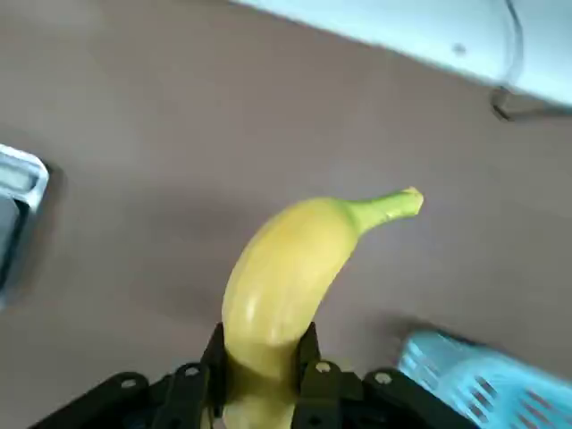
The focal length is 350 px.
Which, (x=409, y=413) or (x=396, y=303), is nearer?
(x=409, y=413)

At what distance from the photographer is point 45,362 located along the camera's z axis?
0.47 meters

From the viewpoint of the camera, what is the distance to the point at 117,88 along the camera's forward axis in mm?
473

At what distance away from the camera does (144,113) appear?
1.552 ft

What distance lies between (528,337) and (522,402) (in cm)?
8.6

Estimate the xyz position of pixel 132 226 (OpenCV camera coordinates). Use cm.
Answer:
(-21.2, 1.4, 47.4)

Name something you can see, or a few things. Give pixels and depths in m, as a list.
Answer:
- banana (276, 295): 0.125 m

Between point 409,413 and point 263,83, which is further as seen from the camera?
point 263,83

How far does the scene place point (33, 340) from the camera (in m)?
0.47

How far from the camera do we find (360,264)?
18.82 inches

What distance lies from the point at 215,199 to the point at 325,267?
1.188 feet

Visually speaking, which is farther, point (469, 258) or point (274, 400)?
point (469, 258)

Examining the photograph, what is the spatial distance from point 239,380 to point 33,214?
1.577 feet

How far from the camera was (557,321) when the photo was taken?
484 mm

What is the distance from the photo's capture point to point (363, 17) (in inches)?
18.57

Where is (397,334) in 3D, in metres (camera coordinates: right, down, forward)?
(0.153, 0.165, 0.479)

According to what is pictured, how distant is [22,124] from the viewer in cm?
47.2

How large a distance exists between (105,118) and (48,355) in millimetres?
337
